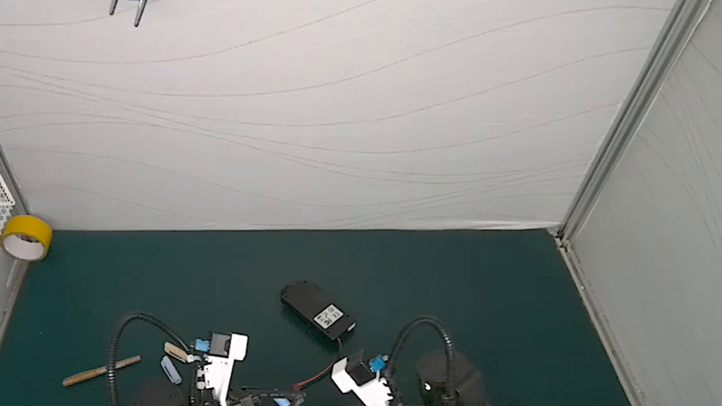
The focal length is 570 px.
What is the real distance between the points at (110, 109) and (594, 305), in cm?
104.6
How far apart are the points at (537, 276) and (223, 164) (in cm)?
69.5
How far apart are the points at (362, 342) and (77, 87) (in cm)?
69.1
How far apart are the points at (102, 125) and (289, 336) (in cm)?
53.0
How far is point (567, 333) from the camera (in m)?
1.084
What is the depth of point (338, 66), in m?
0.970
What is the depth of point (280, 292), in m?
1.123
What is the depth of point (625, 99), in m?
1.033
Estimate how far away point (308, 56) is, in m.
0.944
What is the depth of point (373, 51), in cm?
94.5
